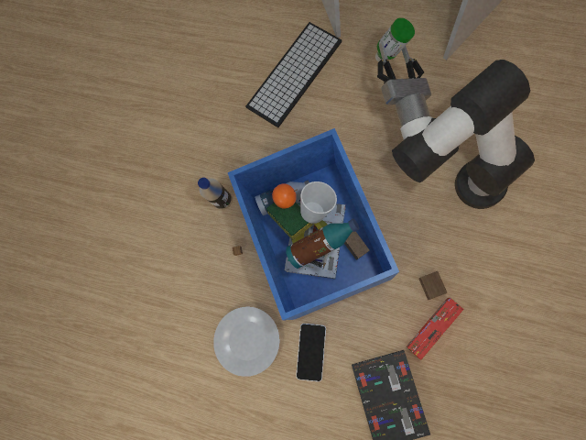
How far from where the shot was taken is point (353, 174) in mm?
1086

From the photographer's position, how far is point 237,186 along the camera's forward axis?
1.121 meters

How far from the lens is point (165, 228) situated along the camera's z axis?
1.359 meters

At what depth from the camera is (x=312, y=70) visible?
1393mm

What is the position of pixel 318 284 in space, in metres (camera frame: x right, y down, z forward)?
(0.073, 0.186, 1.255)

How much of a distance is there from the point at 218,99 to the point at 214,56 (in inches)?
6.27

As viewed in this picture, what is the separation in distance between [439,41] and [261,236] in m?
0.845

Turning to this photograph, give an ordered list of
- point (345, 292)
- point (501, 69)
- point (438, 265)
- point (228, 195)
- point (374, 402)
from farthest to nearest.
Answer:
point (228, 195)
point (438, 265)
point (374, 402)
point (345, 292)
point (501, 69)

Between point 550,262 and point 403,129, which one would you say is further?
point 550,262

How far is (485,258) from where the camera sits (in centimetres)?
120.8

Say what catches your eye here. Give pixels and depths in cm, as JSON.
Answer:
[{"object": "keyboard", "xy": [293, 74], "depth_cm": 139.5}, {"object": "bottle", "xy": [214, 192], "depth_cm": 121.5}, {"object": "box", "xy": [356, 246], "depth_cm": 119.6}]

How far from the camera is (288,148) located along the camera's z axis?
3.688ft

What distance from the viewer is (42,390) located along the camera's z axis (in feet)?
4.273

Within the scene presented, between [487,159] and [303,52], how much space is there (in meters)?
0.699

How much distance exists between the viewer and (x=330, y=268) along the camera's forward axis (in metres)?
1.225

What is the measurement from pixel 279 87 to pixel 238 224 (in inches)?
17.95

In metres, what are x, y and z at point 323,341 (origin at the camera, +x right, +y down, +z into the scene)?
(0.086, 0.339, 1.213)

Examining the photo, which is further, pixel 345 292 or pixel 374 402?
pixel 374 402
